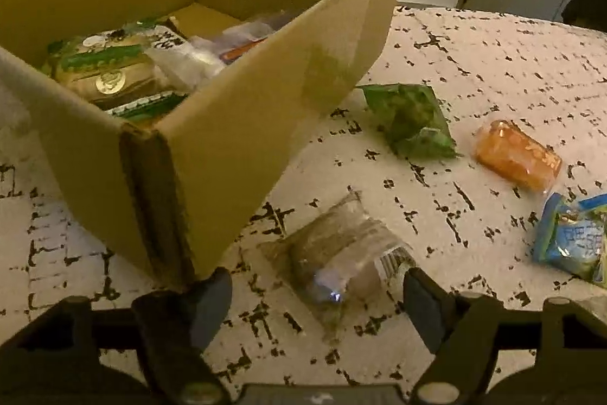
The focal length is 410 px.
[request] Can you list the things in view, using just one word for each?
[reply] box, packets, surface, gripper
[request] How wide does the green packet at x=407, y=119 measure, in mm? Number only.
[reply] 35
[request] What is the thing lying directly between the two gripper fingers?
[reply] a clear plastic packet
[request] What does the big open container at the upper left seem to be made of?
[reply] brown cardboard
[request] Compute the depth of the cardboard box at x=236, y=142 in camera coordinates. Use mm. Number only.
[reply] 110
